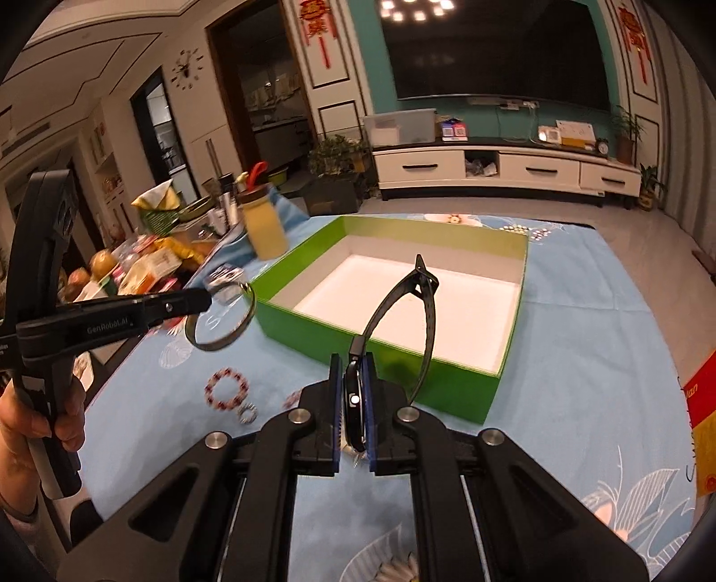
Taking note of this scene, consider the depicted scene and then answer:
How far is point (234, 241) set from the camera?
1.604 feet

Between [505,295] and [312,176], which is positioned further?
[312,176]

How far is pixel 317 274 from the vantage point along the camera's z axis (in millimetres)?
398

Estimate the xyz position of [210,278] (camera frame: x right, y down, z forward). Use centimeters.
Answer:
(-25.3, -2.2, 44.0)

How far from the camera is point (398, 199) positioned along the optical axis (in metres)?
1.870

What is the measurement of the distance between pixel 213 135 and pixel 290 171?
49.44 inches

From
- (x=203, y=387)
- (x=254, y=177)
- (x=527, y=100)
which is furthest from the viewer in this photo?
(x=527, y=100)

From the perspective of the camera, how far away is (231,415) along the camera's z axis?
0.810ft

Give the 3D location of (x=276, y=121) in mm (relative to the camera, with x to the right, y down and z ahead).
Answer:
(-1132, -2491, 3369)

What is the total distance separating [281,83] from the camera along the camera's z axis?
3131mm

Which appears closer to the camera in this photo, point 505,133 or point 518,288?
point 518,288

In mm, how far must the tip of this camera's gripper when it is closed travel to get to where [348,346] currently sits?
95

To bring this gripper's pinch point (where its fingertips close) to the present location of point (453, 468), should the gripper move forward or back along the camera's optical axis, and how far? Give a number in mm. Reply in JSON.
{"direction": "back", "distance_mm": 77}

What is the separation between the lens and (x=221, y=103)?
1.981 m

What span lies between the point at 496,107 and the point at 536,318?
1.950 m

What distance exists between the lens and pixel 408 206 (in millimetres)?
1739

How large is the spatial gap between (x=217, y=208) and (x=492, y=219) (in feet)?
1.965

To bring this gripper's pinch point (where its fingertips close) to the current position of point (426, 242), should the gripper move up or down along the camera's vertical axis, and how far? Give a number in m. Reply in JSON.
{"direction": "up", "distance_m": 0.101}

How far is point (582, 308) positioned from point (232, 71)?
3.151m

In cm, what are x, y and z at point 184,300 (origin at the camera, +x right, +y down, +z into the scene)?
(-11.7, 0.6, 16.5)

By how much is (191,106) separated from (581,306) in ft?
10.981

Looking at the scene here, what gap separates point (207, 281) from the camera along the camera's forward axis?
0.435m

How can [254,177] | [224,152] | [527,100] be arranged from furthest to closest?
[224,152] > [527,100] > [254,177]

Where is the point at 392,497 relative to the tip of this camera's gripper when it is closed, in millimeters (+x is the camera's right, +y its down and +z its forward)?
(27, 117, 32)

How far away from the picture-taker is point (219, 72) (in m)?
1.772

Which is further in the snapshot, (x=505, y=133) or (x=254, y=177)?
(x=505, y=133)

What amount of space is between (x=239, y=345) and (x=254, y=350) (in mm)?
30
